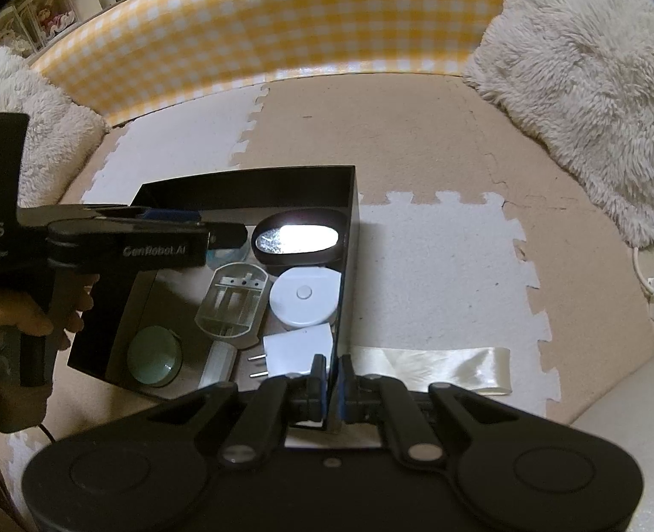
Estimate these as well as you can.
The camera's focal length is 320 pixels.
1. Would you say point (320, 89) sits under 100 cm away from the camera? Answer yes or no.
Yes
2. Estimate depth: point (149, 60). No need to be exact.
Measured from the camera, point (149, 60) is 40 cm away.
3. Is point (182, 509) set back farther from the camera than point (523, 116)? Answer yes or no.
No
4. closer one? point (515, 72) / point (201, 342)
In this photo, of point (515, 72) and point (201, 342), the one closer to the camera is point (201, 342).
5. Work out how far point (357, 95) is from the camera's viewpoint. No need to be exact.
The depth of point (357, 95) is 40 cm.
